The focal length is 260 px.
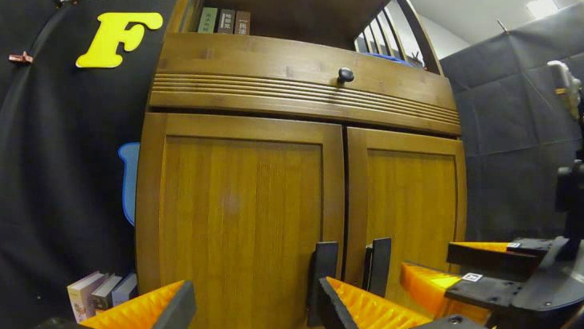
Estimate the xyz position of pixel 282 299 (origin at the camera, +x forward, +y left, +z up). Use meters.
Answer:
(0.321, 0.007, -0.218)

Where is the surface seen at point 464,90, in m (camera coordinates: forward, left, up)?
(1.073, -0.920, 0.421)

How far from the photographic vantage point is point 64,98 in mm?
567

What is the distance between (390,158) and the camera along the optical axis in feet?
1.281

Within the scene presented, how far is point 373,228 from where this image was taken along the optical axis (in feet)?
1.206

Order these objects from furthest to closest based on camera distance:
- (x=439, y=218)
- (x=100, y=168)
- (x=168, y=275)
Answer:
(x=100, y=168) → (x=439, y=218) → (x=168, y=275)

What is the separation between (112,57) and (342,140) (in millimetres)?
829

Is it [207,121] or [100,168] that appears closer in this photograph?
[207,121]

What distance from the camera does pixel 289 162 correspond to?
1.149ft

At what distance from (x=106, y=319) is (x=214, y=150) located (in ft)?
0.892

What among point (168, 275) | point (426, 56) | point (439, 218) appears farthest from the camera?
point (426, 56)

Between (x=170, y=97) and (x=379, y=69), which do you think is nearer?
(x=170, y=97)

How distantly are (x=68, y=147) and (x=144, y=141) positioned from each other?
0.561 metres

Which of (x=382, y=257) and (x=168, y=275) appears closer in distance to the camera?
(x=168, y=275)

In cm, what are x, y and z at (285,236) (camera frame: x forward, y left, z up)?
(33.5, 0.7, -11.1)

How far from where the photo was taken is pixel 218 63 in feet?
1.128

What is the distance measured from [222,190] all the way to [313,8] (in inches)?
29.51

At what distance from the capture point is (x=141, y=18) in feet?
2.369

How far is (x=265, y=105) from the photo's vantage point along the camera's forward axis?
0.349 metres

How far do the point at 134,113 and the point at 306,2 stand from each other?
0.685 meters

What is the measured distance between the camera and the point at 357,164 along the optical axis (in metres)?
0.373

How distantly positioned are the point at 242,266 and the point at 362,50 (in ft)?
3.108

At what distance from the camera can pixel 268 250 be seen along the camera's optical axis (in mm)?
326
